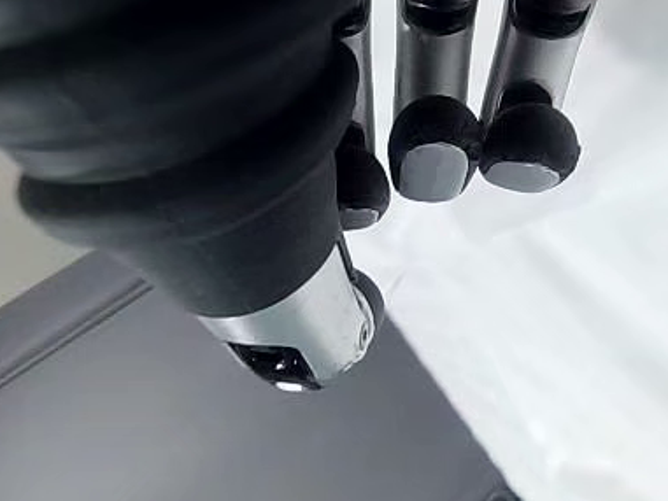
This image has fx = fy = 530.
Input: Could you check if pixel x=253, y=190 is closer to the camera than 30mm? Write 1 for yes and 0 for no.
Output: 0
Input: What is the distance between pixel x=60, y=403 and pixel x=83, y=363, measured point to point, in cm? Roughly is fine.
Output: 8cm
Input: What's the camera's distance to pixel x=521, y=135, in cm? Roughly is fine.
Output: 12cm
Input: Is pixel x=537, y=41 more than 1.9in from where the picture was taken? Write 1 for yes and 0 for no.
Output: 1
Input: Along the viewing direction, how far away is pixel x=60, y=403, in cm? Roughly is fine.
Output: 100cm
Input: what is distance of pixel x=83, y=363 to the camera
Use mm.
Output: 1007mm
